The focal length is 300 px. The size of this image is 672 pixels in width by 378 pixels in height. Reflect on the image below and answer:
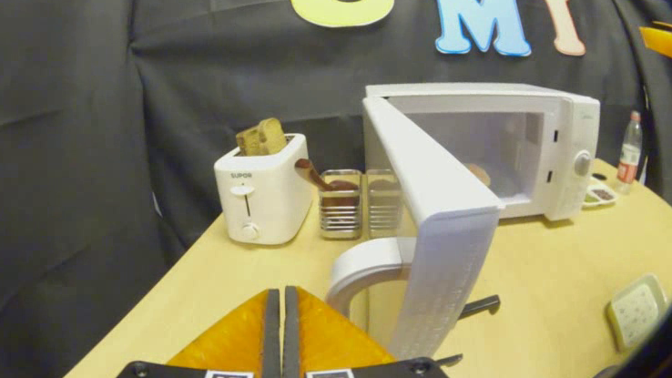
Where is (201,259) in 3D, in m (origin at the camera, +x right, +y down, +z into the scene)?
(-0.234, 0.150, 0.469)

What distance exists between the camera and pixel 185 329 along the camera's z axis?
30.8 cm

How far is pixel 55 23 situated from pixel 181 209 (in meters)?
0.801

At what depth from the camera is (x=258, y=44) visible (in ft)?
2.319

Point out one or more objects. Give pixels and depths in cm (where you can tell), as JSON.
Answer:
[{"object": "white toaster", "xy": [262, 197], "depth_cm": 47.4}, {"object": "bottle", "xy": [628, 148]}, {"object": "white microwave", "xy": [540, 133]}]

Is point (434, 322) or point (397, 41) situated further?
point (397, 41)

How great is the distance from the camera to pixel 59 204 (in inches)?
16.83

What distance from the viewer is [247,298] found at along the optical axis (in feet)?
1.262

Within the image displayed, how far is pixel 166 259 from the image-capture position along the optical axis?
33.80 inches

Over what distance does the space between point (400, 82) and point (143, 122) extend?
79.9 cm

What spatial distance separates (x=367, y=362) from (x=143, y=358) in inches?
13.13

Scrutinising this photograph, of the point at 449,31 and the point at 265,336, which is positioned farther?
the point at 449,31

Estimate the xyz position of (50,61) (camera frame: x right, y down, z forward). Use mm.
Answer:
(-627, -314, 345)

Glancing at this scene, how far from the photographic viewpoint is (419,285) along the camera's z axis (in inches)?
4.50

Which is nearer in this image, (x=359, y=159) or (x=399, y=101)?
(x=399, y=101)

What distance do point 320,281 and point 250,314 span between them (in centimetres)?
32.8

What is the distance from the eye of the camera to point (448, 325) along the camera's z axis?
0.129 m

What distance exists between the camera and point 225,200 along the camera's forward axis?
1.597ft
